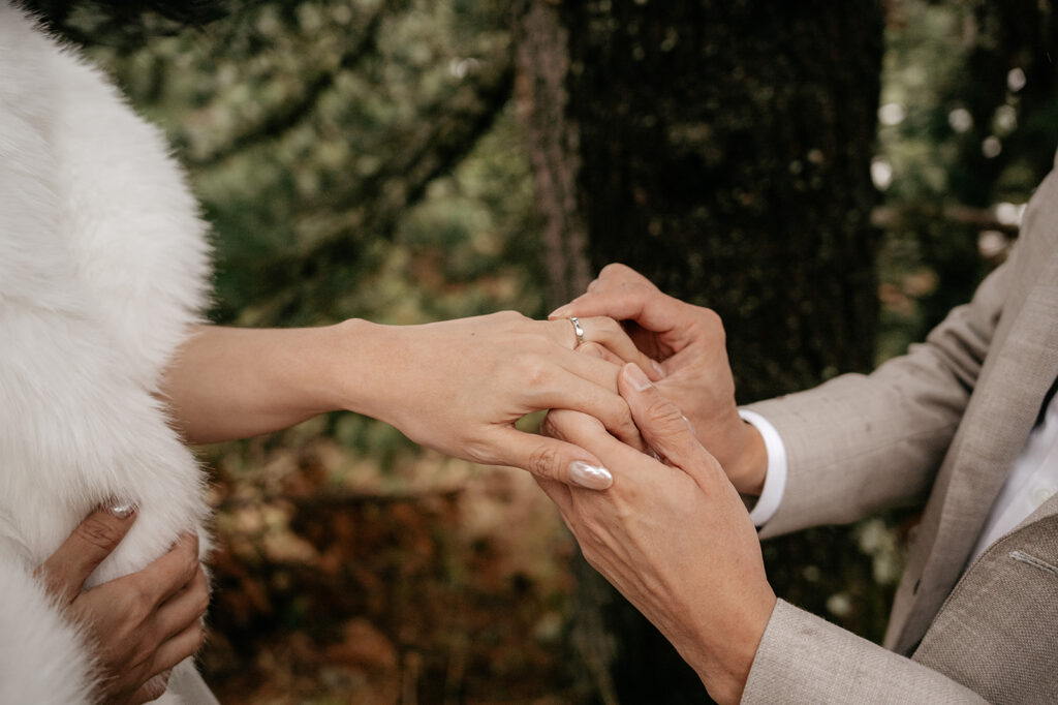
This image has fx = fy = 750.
[request] Give the depth of the white shirt cuff relative to the camera.
[reply] 20.8 inches.
